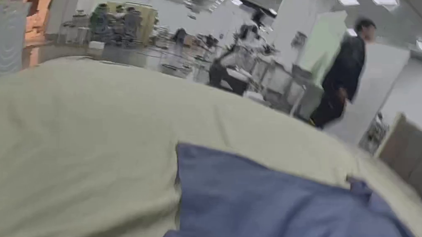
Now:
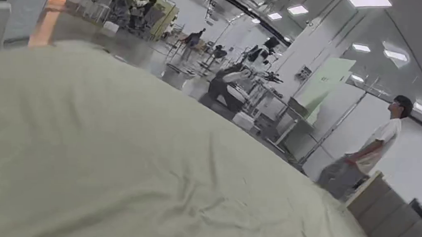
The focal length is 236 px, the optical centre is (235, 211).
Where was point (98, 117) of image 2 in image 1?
[91, 108]
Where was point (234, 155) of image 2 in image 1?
[245, 119]
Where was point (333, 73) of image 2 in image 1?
[328, 31]
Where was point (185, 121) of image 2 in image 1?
[186, 98]
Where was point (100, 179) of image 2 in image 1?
[96, 155]
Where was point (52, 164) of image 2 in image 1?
[44, 152]
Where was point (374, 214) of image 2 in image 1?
[406, 158]
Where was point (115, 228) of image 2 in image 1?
[114, 195]
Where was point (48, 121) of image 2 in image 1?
[40, 121]
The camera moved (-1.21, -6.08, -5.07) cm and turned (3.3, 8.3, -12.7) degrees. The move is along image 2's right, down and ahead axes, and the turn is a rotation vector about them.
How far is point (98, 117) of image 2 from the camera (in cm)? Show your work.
Same point in image 1: (91, 108)
Lens distortion: too large to triangulate
Depth ~ 43.4 cm
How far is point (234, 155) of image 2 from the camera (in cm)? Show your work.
Same point in image 1: (245, 119)
Lens distortion: too large to triangulate
Depth ~ 79.2 cm
